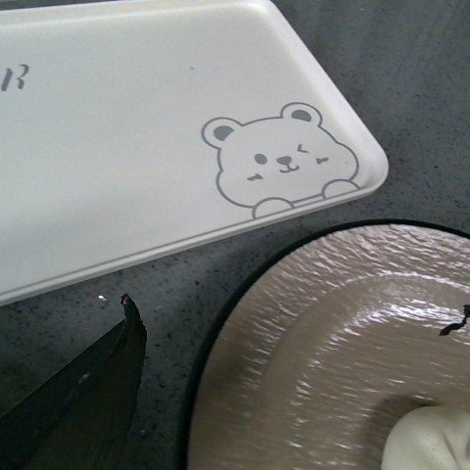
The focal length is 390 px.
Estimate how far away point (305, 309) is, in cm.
19.1
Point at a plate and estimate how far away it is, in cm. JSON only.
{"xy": [328, 348], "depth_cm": 19.2}
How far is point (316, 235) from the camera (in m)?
0.199
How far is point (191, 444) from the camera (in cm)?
14.1
